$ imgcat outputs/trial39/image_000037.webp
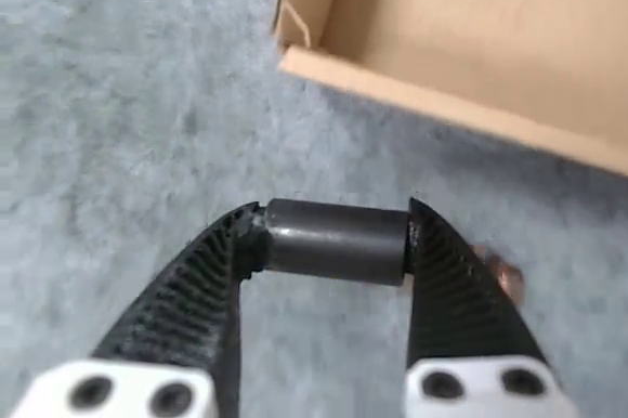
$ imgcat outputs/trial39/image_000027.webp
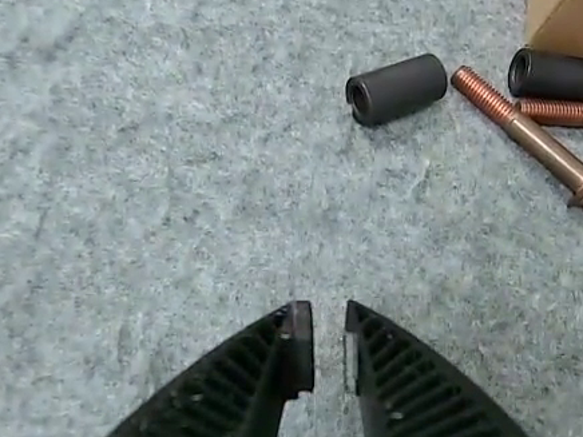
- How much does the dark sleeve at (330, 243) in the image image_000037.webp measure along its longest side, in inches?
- Measured end to end, the dark sleeve at (330, 243) in the image image_000037.webp is approximately 1.2 inches.
